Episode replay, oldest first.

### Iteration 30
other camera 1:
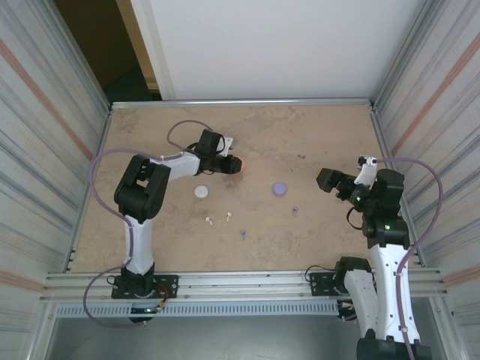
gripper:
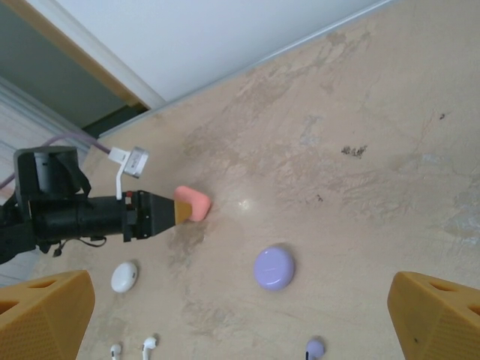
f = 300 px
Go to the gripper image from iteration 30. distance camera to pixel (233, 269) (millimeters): 389

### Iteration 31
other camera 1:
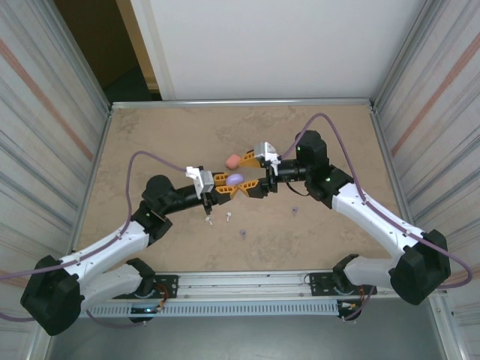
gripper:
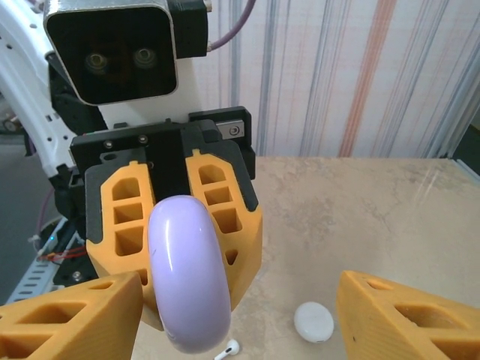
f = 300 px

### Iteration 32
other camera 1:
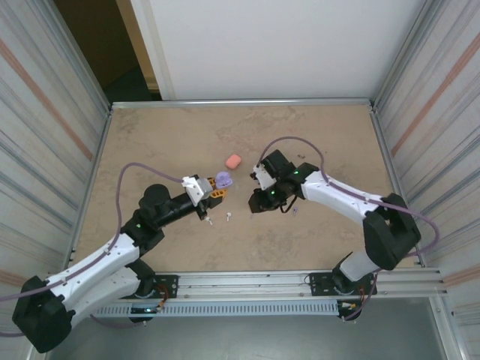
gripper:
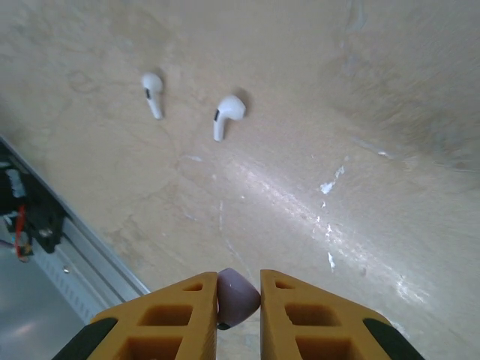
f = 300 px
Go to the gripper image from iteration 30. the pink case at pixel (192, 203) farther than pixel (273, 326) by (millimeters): 132
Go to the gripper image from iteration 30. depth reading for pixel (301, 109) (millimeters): 467
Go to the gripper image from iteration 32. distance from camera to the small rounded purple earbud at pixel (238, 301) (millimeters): 87
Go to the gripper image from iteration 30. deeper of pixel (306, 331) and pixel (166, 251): pixel (166, 251)
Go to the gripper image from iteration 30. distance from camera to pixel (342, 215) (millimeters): 339
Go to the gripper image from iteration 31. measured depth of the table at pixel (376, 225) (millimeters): 533
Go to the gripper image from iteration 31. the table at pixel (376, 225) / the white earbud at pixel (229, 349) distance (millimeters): 339
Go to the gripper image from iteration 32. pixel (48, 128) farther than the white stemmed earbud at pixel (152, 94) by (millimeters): 108
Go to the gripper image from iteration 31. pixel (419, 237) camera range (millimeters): 512
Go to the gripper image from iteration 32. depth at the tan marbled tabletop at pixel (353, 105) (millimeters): 153
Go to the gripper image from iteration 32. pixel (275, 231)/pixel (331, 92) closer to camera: pixel (331, 92)
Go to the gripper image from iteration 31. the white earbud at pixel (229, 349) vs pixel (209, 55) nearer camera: white earbud at pixel (229, 349)
